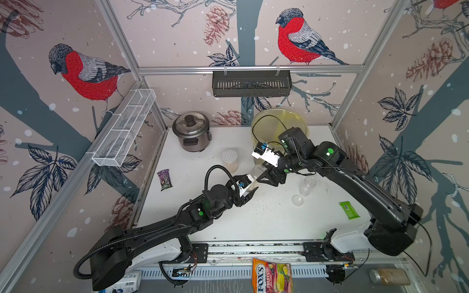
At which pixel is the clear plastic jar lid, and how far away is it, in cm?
(296, 200), 90.8 cm
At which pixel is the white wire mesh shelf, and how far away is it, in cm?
(142, 99), 94.7 cm
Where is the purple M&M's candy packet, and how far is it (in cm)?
(165, 183), 94.7 cm
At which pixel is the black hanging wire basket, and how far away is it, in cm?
(240, 83), 108.0 cm
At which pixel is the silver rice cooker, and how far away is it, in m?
(191, 129), 0.987 m
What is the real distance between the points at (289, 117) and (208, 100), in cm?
52.4
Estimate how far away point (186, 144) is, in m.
0.982
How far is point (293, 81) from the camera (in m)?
1.034
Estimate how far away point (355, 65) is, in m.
0.943
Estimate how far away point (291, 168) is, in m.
0.547
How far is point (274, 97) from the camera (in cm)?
112.8
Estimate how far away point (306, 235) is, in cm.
80.4
